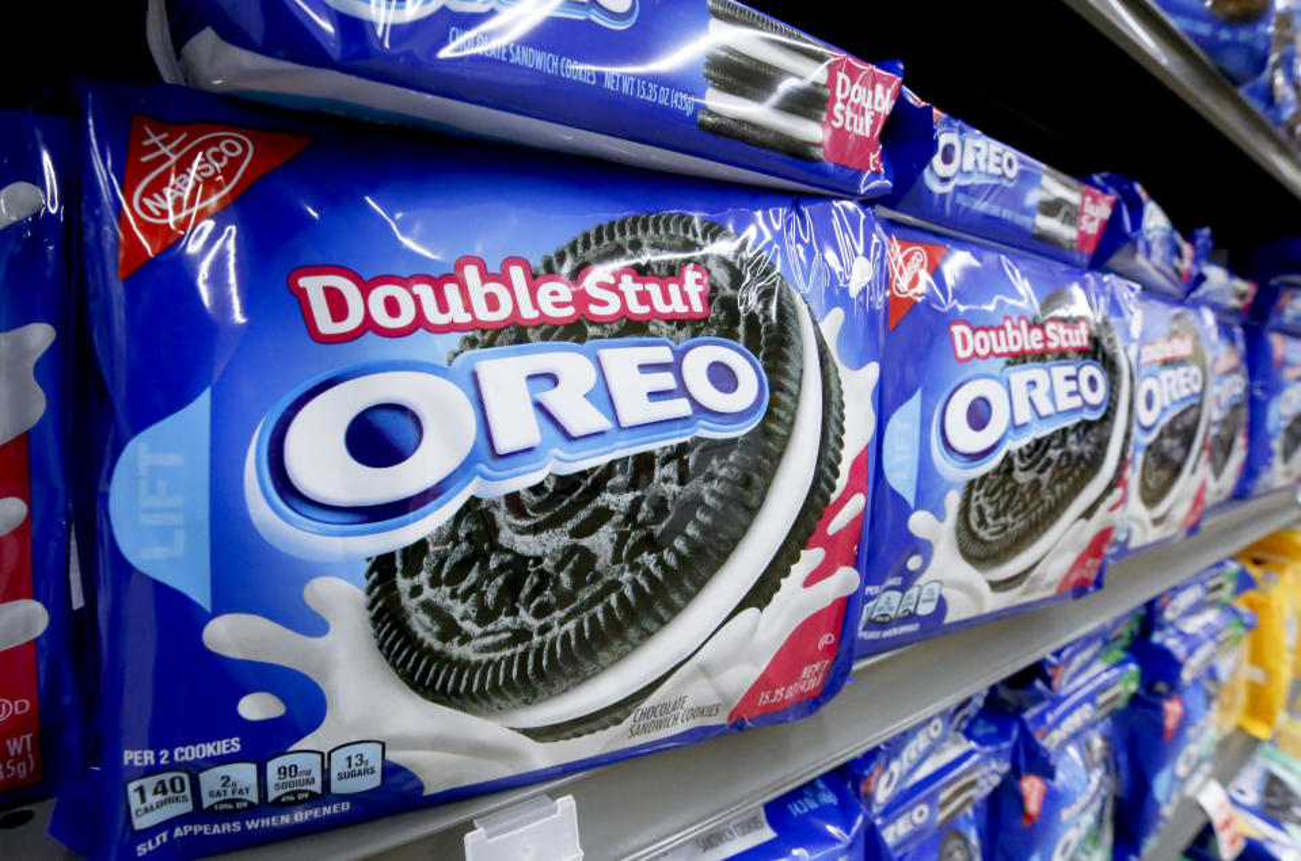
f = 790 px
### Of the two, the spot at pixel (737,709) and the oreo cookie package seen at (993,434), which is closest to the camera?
spot at pixel (737,709)

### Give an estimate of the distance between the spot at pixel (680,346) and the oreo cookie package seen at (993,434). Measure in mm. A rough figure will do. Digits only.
168

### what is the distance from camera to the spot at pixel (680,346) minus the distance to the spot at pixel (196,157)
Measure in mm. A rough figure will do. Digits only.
48

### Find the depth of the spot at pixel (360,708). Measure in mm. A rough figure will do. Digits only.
203

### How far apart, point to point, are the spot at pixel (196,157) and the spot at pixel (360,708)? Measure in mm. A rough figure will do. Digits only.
143

